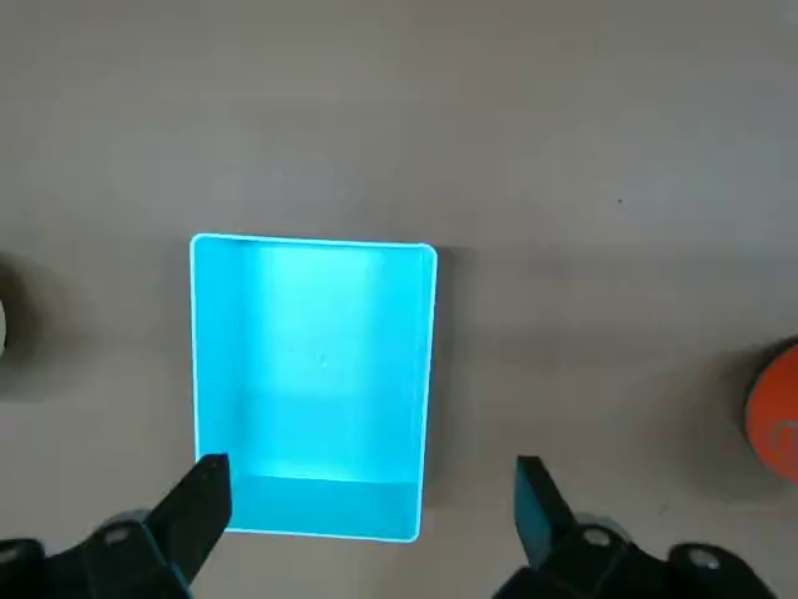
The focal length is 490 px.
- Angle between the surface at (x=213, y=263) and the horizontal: 85°
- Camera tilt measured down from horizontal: 81°
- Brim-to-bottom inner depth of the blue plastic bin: 9.6 centimetres
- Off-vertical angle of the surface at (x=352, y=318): 90°
